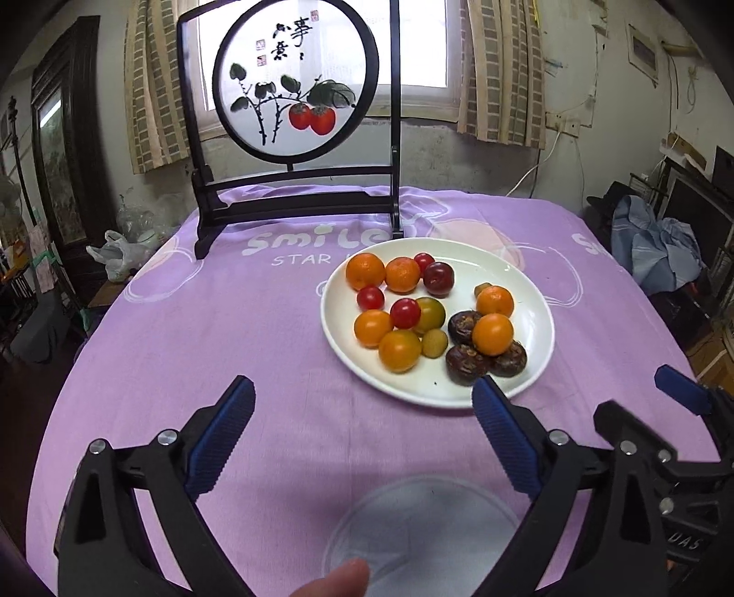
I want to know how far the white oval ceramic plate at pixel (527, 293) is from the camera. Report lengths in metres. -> Around 0.306 m.
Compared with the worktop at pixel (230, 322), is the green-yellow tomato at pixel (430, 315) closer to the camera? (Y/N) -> Y.
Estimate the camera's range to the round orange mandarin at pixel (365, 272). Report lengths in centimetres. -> Around 31.4 cm.
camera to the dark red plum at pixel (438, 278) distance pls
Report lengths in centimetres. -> Around 31.5 cm.
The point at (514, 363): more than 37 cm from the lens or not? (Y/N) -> N.
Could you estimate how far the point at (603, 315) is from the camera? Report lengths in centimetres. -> Around 28.8 cm.
